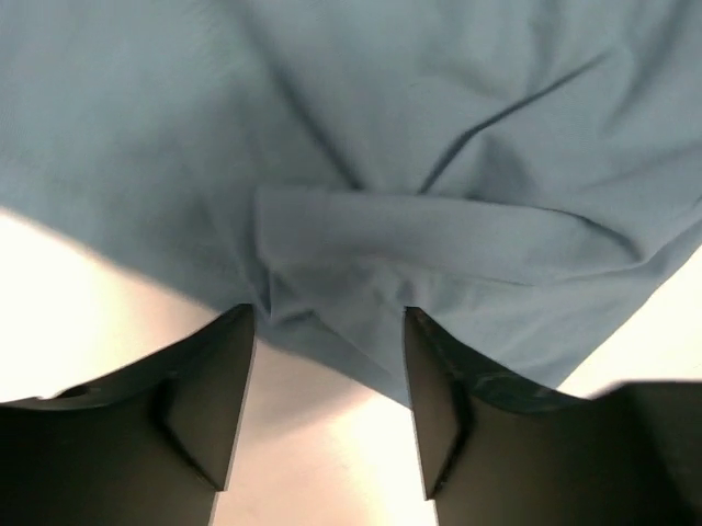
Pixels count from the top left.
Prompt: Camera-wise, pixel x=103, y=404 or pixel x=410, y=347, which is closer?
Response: Pixel x=103, y=404

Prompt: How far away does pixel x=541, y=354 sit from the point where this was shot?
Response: 22.7 centimetres

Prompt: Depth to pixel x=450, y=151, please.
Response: 16.6 centimetres

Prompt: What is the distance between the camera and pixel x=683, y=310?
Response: 23.9 centimetres

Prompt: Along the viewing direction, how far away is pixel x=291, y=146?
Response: 15.2 centimetres

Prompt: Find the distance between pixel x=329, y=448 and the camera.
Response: 22.2 centimetres

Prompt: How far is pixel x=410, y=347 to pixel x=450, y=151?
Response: 8.1 centimetres

